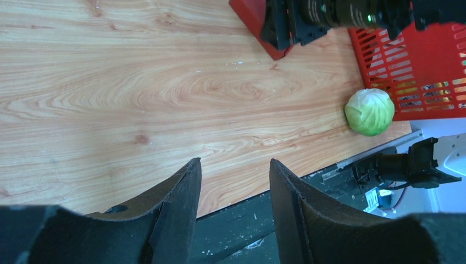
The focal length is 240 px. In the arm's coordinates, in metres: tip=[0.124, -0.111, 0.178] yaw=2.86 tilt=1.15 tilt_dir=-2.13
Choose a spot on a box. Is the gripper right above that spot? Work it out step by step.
Box: at (248, 15)
Spot straight below the gripper: (161, 169)
Error right in the picture: about 0.117 m
Error up in the picture: about 0.250 m
Picture right, in the arm's axes = (cos(yaw), sin(yaw)) = (cos(2.86), sin(2.86)) = (-0.961, 0.278)
Picture up, in the arm's axes = (-sin(yaw), cos(yaw)) = (-0.278, -0.961)
Move = error right * picture right + error up * picture up = 0.117 * (-0.961, 0.278) + 0.250 * (-0.278, -0.961) = (-0.182, -0.208) m
New position = tip + move = (0.124, -0.111) + (-0.182, -0.208) = (-0.058, -0.319) m
Distance to move = sqrt((-0.182)^2 + (-0.208)^2) = 0.276 m
Lined up (within 0.02 m)? 0.276 >= 0.02, so no
